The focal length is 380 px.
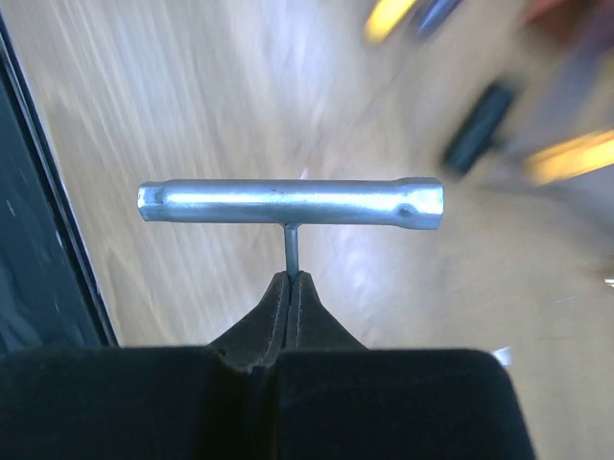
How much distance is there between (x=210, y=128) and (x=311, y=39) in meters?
0.094

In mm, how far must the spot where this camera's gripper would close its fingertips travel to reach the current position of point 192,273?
153

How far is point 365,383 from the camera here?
32 millimetres

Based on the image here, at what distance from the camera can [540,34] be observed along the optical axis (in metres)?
0.273

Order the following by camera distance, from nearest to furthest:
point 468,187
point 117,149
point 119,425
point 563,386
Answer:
point 119,425 < point 117,149 < point 468,187 < point 563,386

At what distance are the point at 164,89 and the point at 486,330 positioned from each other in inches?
12.11

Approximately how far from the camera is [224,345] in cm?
8.0

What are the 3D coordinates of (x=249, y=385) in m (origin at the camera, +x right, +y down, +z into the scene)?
(-0.007, 0.019, 0.046)

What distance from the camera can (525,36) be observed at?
0.273 m

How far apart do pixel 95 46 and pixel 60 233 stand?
0.428ft

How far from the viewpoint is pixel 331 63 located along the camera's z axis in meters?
0.264

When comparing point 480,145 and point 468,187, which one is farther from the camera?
point 468,187

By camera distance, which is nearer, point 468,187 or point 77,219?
point 77,219

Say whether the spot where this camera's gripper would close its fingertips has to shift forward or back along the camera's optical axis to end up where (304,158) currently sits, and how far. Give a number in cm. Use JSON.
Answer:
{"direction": "forward", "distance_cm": 12.4}

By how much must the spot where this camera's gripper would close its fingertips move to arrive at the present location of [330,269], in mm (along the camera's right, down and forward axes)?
(22, 9, 138)

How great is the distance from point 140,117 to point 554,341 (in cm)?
37.1

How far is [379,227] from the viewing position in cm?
28.6

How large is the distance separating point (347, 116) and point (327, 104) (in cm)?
1.7

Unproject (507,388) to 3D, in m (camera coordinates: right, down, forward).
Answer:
(0.017, 0.014, 0.032)

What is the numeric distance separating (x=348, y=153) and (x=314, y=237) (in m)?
0.066

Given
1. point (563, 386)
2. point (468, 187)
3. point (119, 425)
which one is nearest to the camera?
point (119, 425)

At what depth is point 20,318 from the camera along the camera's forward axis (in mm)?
267

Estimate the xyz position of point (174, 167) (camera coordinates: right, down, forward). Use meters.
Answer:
(-0.096, -0.046, 0.265)

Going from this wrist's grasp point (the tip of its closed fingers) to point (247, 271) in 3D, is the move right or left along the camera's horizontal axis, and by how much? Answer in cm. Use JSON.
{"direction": "left", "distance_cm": 4.1}

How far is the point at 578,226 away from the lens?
0.985 feet

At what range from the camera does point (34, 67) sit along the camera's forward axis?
24.7 cm
